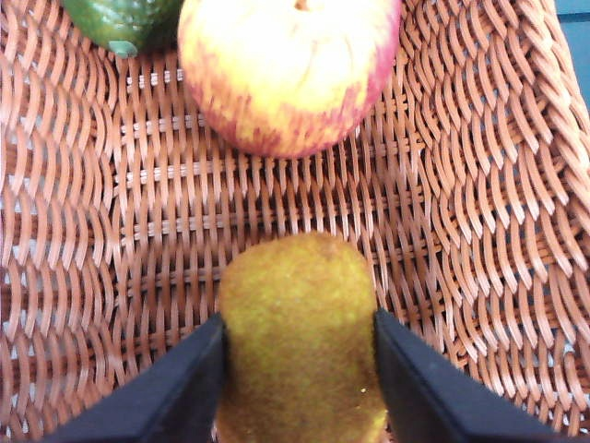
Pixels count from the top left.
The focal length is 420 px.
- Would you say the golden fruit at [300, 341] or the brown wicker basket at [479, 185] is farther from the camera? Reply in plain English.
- Of the golden fruit at [300, 341] and the brown wicker basket at [479, 185], the more remote from the camera is the brown wicker basket.
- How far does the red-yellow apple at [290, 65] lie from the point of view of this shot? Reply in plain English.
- The red-yellow apple at [290, 65] is at a depth of 11.5 cm.
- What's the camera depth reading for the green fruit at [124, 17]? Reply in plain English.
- The distance from the camera to the green fruit at [124, 17] is 14.5 cm.
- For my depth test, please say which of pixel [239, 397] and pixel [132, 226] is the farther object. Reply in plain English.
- Of pixel [239, 397] and pixel [132, 226], the more remote from the camera is pixel [132, 226].
